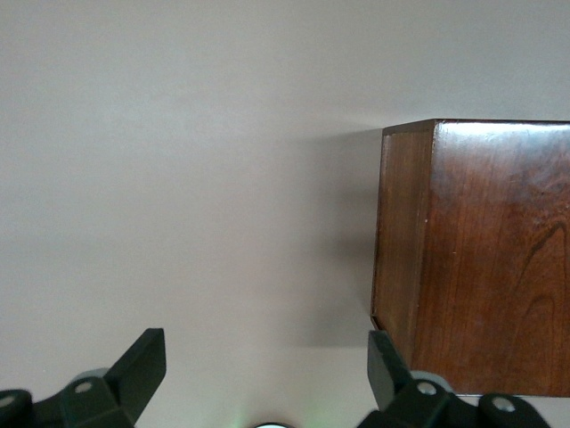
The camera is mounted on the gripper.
Input: distance left right from fingers to the block?
Output: To be in line with the block, the fingertips should slide 23.2 centimetres right.
Input: How much more must the gripper move forward for its fingers to be level with the block?
Output: The block lies ahead of the gripper tips, along the gripper axis, by 24.6 centimetres.
